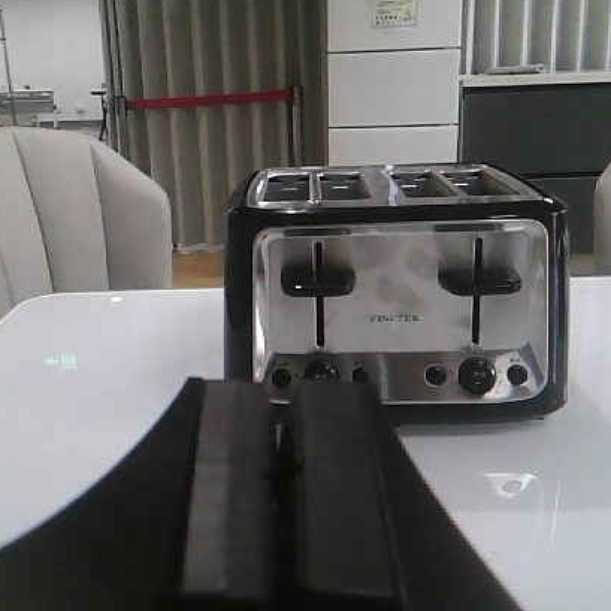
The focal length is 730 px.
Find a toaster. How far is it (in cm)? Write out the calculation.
Pixel: (411, 281)
Opposite edges: (226, 290), (566, 290)
Apparent size = 566 - 226 = 340 px
Actual size ≈ 24.7 cm
Depth = focal length · actual size / apparent size = 730 · 24.7 / 340 = 53.0 cm
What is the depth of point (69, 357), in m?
0.737
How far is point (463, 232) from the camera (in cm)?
52.0
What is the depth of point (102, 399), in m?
0.639
